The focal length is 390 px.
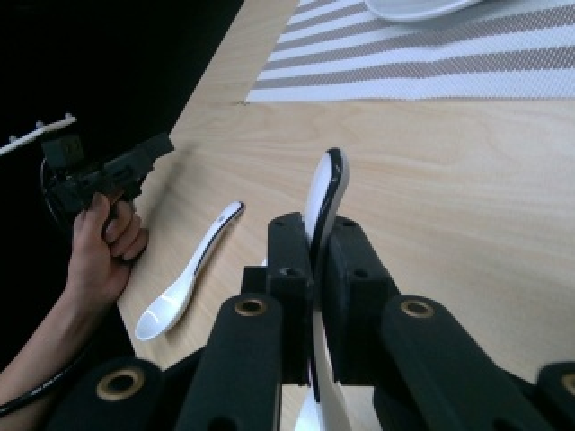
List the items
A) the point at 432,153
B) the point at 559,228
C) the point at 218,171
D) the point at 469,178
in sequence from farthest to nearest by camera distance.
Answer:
the point at 218,171 → the point at 432,153 → the point at 469,178 → the point at 559,228

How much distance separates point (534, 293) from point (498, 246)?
0.022 meters

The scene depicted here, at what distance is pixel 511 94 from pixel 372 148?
0.076 meters

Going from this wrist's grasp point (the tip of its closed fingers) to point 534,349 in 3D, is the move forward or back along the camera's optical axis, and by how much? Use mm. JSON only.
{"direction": "forward", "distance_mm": 22}

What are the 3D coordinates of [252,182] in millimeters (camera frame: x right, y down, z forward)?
(-30, -28, 326)

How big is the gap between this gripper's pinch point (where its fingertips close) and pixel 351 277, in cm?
4.0

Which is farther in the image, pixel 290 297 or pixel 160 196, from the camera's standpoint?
pixel 160 196

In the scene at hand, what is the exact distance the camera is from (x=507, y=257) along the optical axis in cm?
15.3

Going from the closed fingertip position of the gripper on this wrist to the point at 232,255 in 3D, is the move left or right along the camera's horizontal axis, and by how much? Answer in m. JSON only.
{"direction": "left", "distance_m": 0.046}

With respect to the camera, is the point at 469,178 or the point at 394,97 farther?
the point at 394,97

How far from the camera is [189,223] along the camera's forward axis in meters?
0.382

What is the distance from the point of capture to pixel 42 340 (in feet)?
1.320

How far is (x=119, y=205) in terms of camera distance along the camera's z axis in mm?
423

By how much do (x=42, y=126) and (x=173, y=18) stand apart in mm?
831

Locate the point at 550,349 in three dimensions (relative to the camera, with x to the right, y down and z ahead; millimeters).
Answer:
(87, 44, 132)

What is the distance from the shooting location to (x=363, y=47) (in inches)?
11.35

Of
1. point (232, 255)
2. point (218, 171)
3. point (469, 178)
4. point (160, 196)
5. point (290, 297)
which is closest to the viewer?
point (290, 297)

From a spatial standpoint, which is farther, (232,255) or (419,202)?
(232,255)

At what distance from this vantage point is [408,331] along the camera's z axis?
0.206 ft

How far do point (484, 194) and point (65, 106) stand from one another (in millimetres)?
1088

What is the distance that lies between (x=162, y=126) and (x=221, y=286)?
0.955m

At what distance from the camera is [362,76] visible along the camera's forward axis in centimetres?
27.4

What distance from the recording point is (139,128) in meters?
1.105

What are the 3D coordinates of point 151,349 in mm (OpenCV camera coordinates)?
(-116, 115, 329)

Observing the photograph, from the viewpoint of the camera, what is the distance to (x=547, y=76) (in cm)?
17.3

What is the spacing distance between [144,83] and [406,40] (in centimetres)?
98.4

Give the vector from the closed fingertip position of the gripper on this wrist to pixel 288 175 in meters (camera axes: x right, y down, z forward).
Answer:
(-0.004, -0.037, 0.178)
